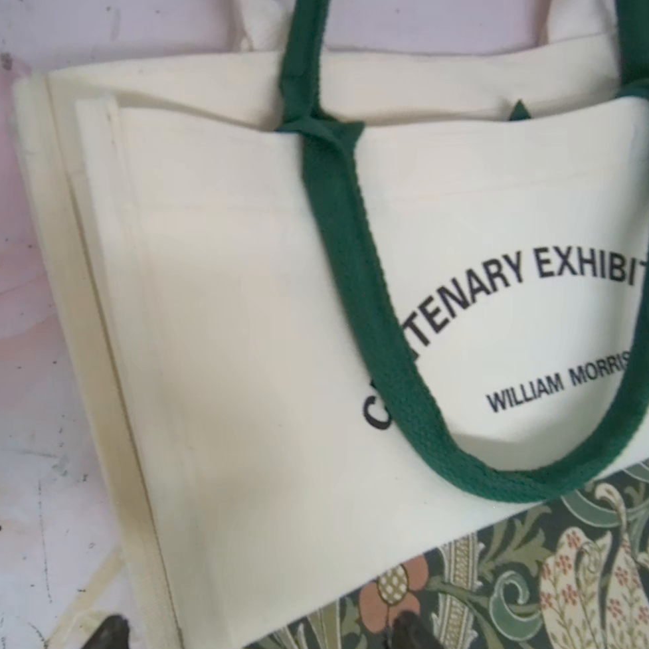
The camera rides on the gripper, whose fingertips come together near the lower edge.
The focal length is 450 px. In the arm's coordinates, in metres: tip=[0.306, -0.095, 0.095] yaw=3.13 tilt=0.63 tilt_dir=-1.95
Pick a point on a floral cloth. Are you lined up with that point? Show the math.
Floral cloth: pixel (639, 615)
Where the gripper would land if lowered vertically: (209, 550)
Gap right in the picture ≈ 0.181 m
Gap up in the picture ≈ -0.030 m
Picture right, in the arm's axes = (cos(yaw), sin(yaw)) = (cos(3.13), sin(3.13)) = (-1.000, 0.012)
Picture up, in the arm's axes = (-sin(yaw), cos(yaw)) = (-0.012, -1.000)
Move = gap right × picture right + gap up × picture up = 0.181 × (-1.000, 0.012) + (-0.030) × (-0.012, -1.000) = (-0.181, 0.032) m
Goal = tip + move = (0.306, -0.095) + (-0.181, 0.032) = (0.125, -0.063) m
Distance to move = √((-0.181)² + 0.032²) = 0.184 m
Lined up (within 0.02 m)? 0.184 ≥ 0.02, so no
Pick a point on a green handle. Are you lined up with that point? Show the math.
Green handle: pixel (329, 139)
Where the gripper would land if lowered vertically: (209, 550)
Gap right in the picture ≈ 0.032 m
Gap up in the picture ≈ 0.133 m
Picture right, in the arm's axes = (cos(yaw), sin(yaw)) = (cos(3.13), sin(3.13)) = (-1.000, 0.012)
Picture up, in the arm's axes = (-sin(yaw), cos(yaw)) = (-0.012, -1.000)
Move = gap right × picture right + gap up × picture up = 0.032 × (-1.000, 0.012) + 0.133 × (-0.012, -1.000) = (-0.034, -0.133) m
Goal = tip + move = (0.306, -0.095) + (-0.034, -0.133) = (0.272, -0.228) m
Distance to move = √((-0.034)² + (-0.133)²) = 0.137 m
Lined up (within 0.02 m)? 0.137 ≥ 0.02, so no
